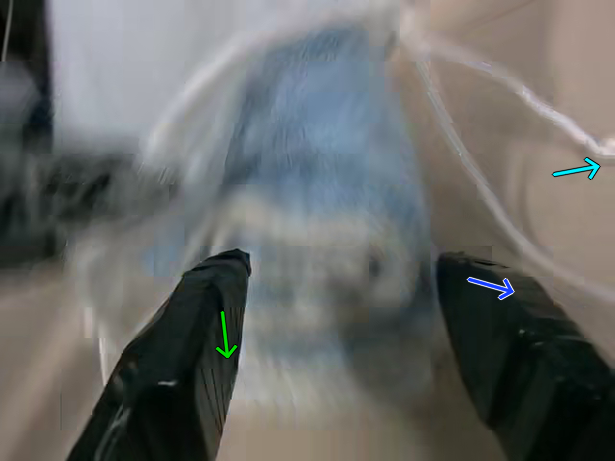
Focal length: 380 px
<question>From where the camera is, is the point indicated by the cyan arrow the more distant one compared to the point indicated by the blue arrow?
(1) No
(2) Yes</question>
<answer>2</answer>
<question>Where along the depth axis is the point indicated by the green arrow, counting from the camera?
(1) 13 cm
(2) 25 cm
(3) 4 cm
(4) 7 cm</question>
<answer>4</answer>
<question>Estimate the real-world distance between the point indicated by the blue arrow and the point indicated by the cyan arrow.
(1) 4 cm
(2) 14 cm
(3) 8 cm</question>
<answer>3</answer>
